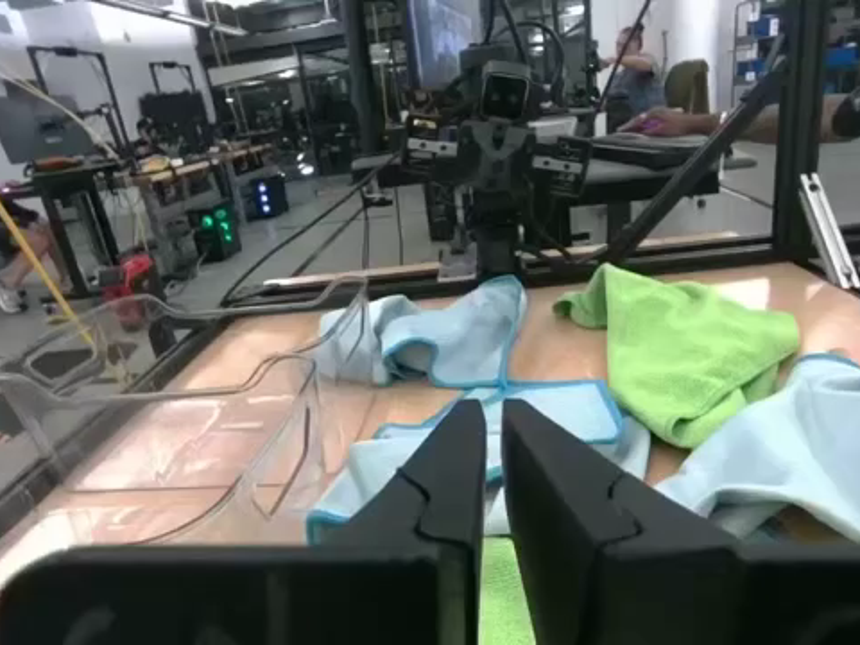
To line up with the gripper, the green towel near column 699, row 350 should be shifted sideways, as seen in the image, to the left.
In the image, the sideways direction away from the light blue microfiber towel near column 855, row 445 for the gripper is left.
